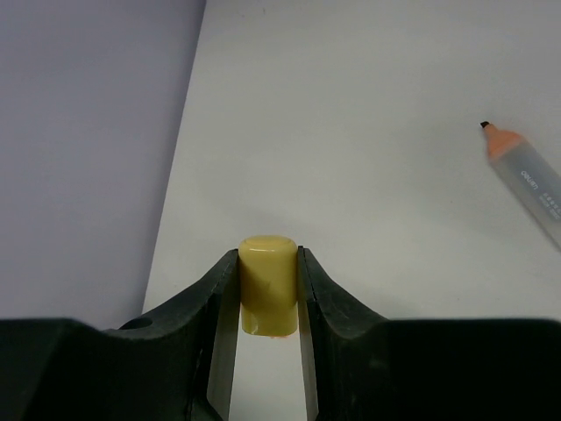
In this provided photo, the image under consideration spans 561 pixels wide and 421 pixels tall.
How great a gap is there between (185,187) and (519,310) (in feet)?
1.561

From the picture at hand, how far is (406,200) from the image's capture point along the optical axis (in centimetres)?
28.9

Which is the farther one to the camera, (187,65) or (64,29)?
(187,65)

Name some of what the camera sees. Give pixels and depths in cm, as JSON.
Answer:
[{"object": "yellow stub", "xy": [267, 289], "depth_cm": 13.7}]

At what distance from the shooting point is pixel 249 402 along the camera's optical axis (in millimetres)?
395

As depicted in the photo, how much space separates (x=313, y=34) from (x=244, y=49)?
135mm

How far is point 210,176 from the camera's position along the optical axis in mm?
513

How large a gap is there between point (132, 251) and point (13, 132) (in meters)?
0.259

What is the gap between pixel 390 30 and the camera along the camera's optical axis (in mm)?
320

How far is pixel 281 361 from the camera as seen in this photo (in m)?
0.366

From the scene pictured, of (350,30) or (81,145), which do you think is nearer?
(350,30)

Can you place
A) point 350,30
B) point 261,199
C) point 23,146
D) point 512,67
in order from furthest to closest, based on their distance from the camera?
point 23,146, point 261,199, point 350,30, point 512,67

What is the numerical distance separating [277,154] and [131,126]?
315 millimetres

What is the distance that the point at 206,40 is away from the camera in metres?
0.583

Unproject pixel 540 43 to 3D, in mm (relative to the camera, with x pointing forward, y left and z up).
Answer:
(232, -175, 115)

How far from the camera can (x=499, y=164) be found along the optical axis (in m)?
0.241

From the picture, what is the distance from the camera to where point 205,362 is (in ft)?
0.246

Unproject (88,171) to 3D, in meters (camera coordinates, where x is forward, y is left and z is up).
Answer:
(0.558, 0.313, 0.067)
